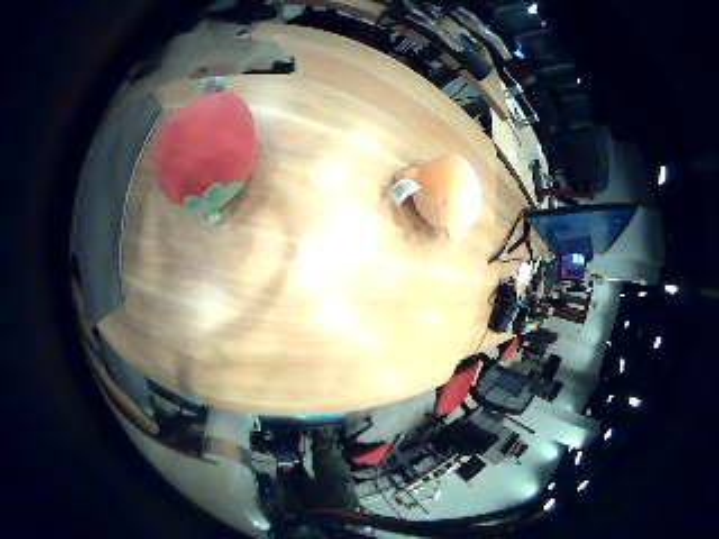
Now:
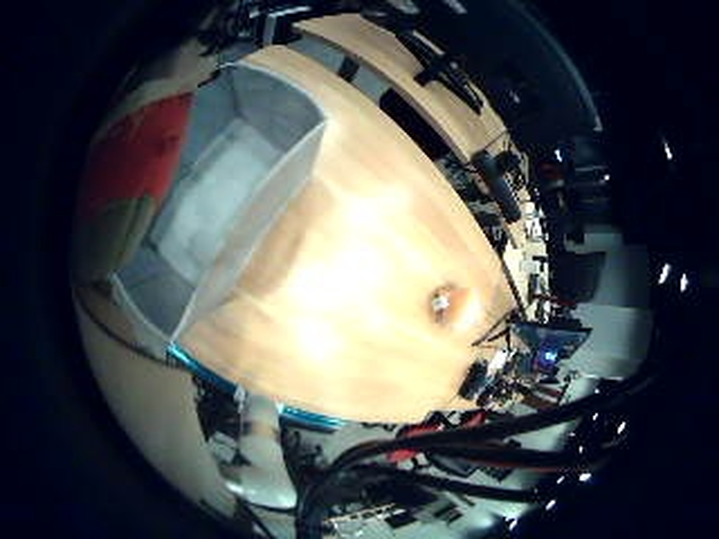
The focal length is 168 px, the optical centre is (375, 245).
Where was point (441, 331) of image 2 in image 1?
[432, 246]
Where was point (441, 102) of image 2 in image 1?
out of view
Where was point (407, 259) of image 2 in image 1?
[312, 135]
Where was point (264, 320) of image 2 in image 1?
[153, 302]
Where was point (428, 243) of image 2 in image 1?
[347, 107]
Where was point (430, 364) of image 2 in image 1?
[433, 305]
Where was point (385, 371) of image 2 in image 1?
[352, 338]
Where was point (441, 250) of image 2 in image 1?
[379, 114]
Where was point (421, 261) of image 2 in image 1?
[342, 134]
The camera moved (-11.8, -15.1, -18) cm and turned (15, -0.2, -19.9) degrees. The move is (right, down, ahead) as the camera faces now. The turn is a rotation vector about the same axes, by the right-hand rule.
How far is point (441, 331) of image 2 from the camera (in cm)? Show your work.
Same point in image 1: (432, 246)
Lens distortion: too large to triangulate
Depth by eye: about 46.6 cm
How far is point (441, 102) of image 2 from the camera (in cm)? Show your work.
Same point in image 1: out of view, so can't triangulate
Depth by eye: about 41.1 cm
